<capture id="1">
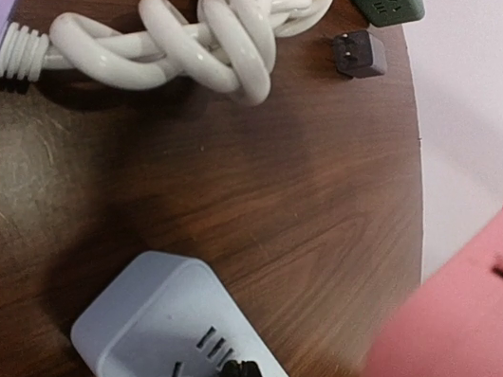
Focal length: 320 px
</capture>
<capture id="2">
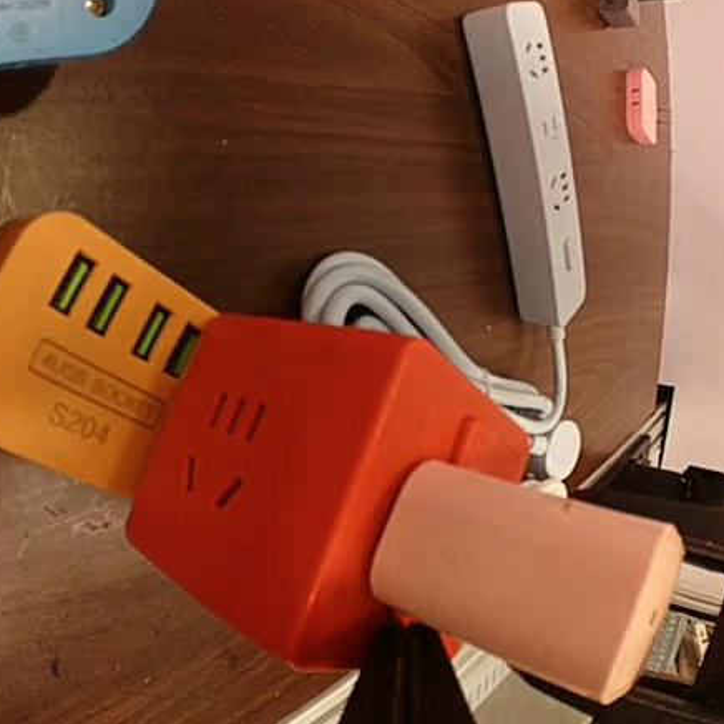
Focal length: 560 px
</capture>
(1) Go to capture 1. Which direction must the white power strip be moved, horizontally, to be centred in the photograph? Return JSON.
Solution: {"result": "right"}
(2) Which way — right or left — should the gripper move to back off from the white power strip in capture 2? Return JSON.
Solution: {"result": "left"}
